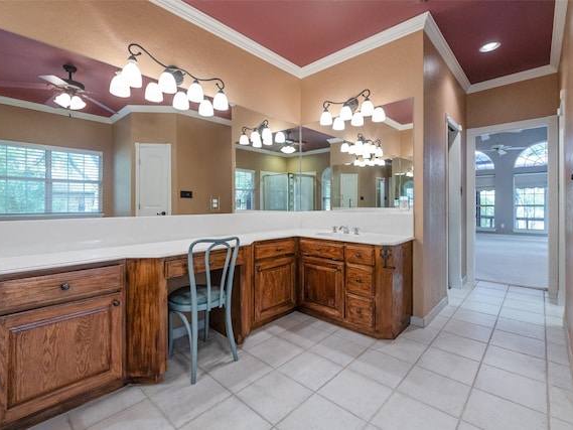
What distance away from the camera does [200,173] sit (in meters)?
2.55

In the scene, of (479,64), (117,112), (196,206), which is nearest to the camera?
(117,112)

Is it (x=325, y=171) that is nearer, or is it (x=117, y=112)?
(x=117, y=112)

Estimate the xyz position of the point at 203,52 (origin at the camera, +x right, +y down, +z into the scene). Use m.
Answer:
(-0.75, -1.48, 2.57)

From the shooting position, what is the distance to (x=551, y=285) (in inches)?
126

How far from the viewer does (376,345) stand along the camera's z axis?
224 cm

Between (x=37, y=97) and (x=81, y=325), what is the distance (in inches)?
56.1

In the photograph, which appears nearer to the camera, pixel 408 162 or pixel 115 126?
pixel 115 126

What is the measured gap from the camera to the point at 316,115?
3.40 m

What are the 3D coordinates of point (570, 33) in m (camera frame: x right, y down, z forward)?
(2.05, -1.31, 1.96)

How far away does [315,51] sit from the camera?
305 centimetres

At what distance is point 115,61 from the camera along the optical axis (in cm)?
204

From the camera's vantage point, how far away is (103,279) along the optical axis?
1.65 m

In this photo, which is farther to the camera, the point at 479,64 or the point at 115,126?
the point at 479,64

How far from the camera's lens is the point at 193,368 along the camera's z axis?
5.99 ft

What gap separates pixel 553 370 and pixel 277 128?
10.5ft

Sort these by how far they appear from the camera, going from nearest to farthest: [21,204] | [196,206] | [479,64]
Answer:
[21,204]
[196,206]
[479,64]

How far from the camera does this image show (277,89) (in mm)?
3274

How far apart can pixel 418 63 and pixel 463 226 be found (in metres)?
2.40

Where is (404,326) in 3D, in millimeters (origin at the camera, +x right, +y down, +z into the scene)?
(1075, 1017, 2509)

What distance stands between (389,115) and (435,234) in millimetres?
1306

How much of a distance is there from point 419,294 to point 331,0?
105 inches

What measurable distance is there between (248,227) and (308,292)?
913mm
